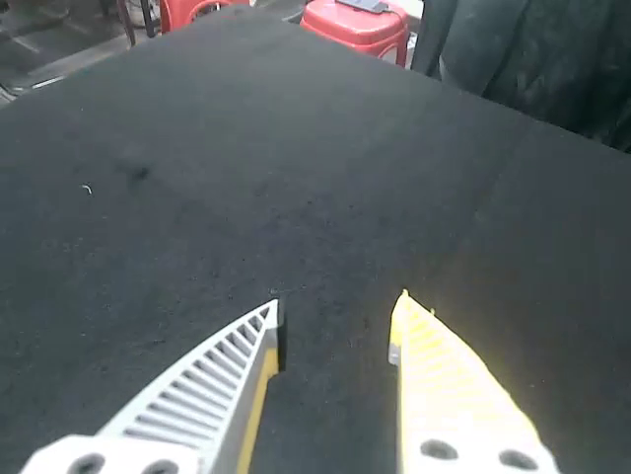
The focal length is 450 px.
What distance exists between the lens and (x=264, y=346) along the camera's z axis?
4.29 inches

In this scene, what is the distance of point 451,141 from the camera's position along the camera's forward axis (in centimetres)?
40.1

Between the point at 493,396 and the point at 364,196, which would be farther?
the point at 364,196

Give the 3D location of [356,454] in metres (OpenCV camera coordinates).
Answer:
(0.026, 0.116, 0.235)

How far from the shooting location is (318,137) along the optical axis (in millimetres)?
392

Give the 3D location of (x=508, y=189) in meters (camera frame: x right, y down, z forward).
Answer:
(0.166, -0.035, 0.369)

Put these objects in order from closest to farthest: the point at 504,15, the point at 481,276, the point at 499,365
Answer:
1. the point at 499,365
2. the point at 481,276
3. the point at 504,15

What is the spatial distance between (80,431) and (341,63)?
396mm

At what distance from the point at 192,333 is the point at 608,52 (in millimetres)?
586

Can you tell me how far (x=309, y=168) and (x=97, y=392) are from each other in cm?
21.9

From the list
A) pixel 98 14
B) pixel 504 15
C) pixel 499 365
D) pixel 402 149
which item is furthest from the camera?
pixel 98 14

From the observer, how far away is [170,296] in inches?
11.22

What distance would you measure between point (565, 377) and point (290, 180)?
229mm

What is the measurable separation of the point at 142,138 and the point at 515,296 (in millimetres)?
311

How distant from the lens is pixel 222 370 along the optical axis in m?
0.096

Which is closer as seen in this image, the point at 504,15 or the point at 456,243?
the point at 456,243

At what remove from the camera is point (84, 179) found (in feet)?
1.122

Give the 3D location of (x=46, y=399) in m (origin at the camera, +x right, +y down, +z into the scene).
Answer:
(-0.139, 0.089, 0.241)

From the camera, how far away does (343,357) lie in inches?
10.54

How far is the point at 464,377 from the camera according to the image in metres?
0.093

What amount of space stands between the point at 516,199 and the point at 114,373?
0.314 meters

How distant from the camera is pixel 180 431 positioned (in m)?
0.081

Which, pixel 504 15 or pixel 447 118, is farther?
pixel 504 15
